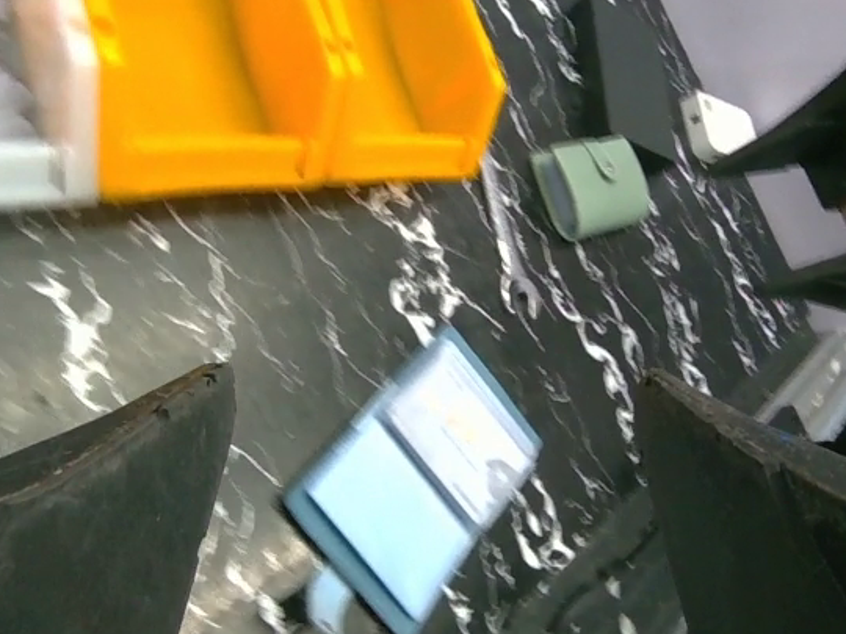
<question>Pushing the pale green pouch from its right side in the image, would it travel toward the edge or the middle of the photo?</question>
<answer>The middle</answer>
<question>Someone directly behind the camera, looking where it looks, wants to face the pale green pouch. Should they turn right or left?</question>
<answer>Right</answer>
